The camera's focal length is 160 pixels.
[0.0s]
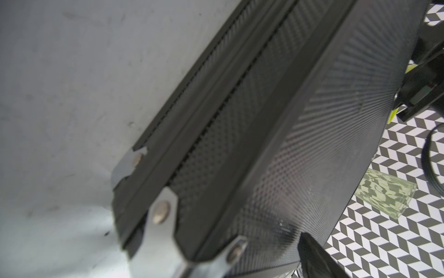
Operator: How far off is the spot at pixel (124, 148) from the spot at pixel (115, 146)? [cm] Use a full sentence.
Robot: The direct distance between the spot at pixel (115, 146) and the spot at pixel (124, 148) works out to 0.4 cm.
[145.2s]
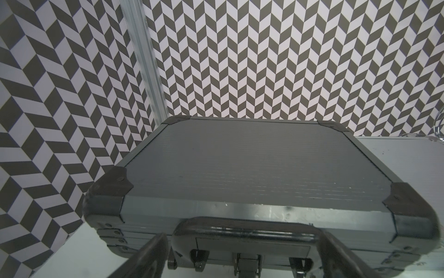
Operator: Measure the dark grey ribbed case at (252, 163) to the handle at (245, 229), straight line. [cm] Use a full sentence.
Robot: A string stretched from the dark grey ribbed case at (252, 163) to the handle at (245, 229) would measure 7.9 cm.
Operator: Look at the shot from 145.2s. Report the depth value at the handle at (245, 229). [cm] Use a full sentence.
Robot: The camera is separated from the handle at (245, 229) by 10.7 cm.
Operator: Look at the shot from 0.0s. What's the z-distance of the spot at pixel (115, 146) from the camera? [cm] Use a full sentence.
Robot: The scene depth at the spot at pixel (115, 146) is 6.9 cm.
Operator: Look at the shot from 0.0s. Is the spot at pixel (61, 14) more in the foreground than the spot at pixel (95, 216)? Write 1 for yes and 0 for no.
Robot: 1
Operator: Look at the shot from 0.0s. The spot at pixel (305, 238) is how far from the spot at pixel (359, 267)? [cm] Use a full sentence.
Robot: Going straight from the spot at pixel (359, 267) to the spot at pixel (305, 238) covers 65.2 cm.
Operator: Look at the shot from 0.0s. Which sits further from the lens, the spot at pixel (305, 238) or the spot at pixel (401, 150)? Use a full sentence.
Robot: Checking the spot at pixel (401, 150) against the spot at pixel (305, 238), the farther from the camera turns out to be the spot at pixel (401, 150).
